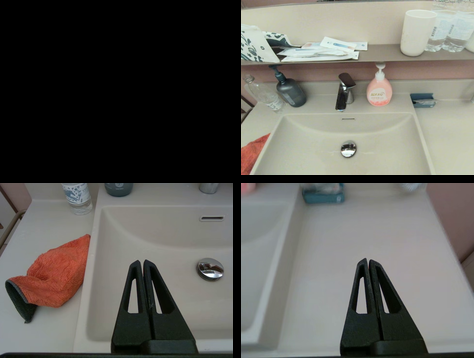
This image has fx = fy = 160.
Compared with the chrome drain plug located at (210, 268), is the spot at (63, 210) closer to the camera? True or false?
false
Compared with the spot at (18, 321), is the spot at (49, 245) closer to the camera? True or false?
false
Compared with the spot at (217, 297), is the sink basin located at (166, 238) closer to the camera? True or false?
false
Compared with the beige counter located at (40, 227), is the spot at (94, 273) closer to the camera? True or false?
true
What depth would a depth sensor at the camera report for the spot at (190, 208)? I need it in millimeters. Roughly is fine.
432 millimetres
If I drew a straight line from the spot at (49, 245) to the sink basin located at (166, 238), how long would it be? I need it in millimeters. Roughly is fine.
351 millimetres
